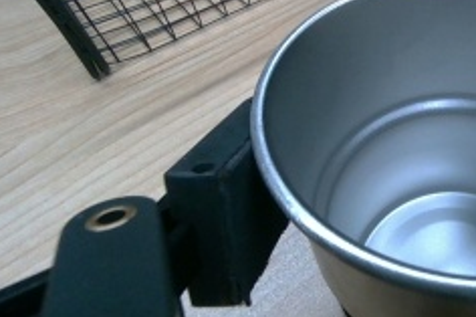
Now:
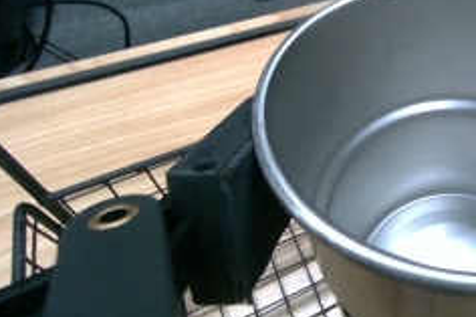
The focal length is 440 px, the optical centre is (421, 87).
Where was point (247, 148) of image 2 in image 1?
on the gripper
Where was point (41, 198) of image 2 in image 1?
out of view
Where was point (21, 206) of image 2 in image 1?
out of view
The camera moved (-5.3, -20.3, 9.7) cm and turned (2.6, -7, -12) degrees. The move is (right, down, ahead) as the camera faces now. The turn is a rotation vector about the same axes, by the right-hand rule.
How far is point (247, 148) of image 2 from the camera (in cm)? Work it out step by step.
Match in image 1: it moves with the camera, so can't triangulate
Depth by eye ≈ 7.0 cm
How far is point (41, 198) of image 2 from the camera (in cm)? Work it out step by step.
Match in image 1: out of view, so can't triangulate
Depth by eye ≈ 14.1 cm
